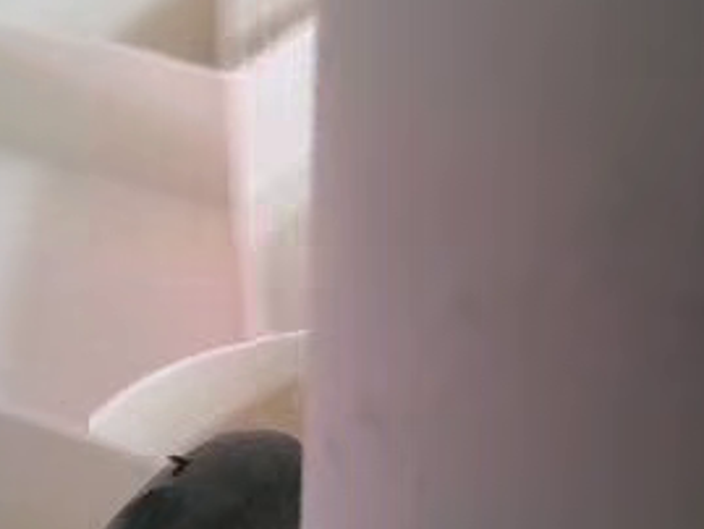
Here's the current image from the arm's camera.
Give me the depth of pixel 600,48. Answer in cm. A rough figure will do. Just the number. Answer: 5
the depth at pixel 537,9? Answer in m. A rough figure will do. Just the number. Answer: 0.05
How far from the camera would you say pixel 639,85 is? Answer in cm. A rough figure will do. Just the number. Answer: 5
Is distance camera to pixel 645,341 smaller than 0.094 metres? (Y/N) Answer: Y.
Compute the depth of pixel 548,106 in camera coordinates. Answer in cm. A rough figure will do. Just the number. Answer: 5
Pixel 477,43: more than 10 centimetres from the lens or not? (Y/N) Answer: N.
